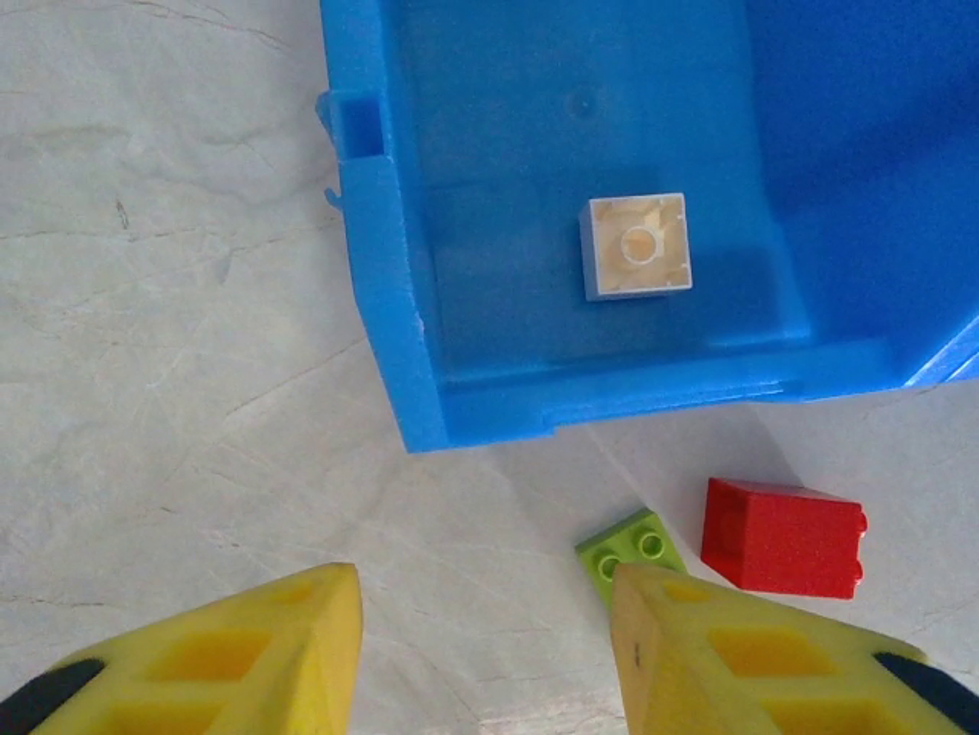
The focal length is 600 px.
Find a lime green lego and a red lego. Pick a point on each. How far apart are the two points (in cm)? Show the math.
Lime green lego: at (637, 539), depth ≈ 20.9 cm
Red lego: at (787, 539), depth ≈ 19.2 cm
Difference in the image plane ≈ 4.4 cm
Depth difference = 20.9 - 19.2 = 1.7 cm
Distance = √(difference in the image plane² + depth difference²) = √(4.4² + 1.7²) = 4.7 cm
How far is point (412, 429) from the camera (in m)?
0.151
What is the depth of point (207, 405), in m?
0.216
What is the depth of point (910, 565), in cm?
22.5
